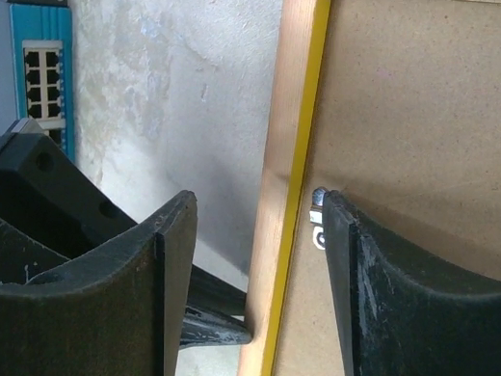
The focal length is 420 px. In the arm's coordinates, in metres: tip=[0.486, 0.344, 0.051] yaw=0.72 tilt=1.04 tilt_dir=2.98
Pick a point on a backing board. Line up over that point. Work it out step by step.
Backing board: at (487, 139)
Spot straight below the gripper: (306, 186)
Gap right in the image: about 0.064 m
Gap up in the image: about 0.025 m
Image right, in the arm's axes = (cos(yaw), sin(yaw)) = (cos(0.72), sin(0.72)) = (0.752, 0.659)
Image up, in the arm's axes = (-sin(yaw), cos(yaw)) = (-0.659, 0.752)
Move = gap right * image right + gap up * image up = 0.064 * (0.752, 0.659) + 0.025 * (-0.659, 0.752) = (0.032, 0.061) m
Target = tip + move = (0.486, 0.344) + (0.032, 0.061) = (0.518, 0.405) m
Distance to move = sqrt(0.032^2 + 0.061^2) = 0.069 m
Lined up already (within 0.02 m)? 0.069 >= 0.02, so no
